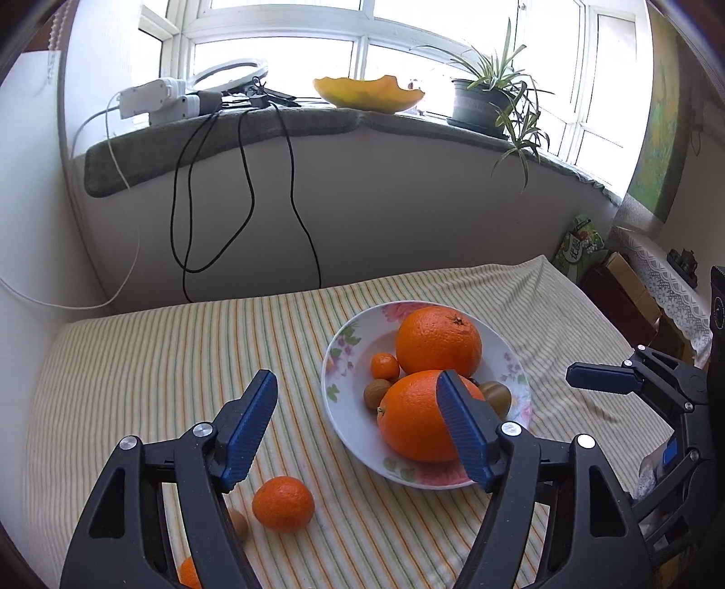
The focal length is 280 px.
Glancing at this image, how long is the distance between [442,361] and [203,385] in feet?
0.646

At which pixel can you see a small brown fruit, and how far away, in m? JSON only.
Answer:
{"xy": [238, 523], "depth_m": 0.119}

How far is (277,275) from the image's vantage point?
1.494ft

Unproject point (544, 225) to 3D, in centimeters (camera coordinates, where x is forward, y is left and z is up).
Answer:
(61.8, -51.8, 20.9)

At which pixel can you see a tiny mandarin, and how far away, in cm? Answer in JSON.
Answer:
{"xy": [385, 366], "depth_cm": 21.7}

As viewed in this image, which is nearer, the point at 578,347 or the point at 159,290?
the point at 578,347

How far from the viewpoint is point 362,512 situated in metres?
0.148

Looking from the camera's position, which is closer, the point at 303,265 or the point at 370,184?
the point at 370,184

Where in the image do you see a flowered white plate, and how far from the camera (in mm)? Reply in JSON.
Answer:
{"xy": [335, 363], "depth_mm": 211}

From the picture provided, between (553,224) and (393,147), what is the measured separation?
22.40 inches

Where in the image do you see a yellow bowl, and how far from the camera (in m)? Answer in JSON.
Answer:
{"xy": [369, 93], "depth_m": 0.318}

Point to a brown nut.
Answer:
[376, 393]

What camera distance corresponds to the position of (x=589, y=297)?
0.659m

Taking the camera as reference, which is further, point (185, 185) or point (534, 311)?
point (534, 311)

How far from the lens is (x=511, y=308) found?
0.332 meters

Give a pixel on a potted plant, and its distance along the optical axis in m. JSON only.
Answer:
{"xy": [485, 104], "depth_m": 0.402}

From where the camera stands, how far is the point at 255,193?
35.1 cm

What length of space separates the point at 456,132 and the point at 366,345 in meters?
0.396

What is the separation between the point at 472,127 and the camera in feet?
1.453

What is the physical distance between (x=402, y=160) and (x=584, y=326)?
1.263 feet

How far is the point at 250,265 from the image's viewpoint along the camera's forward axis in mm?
422

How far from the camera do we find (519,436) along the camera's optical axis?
0.065 m

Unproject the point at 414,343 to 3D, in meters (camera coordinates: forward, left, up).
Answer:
(0.205, -0.043, -0.032)
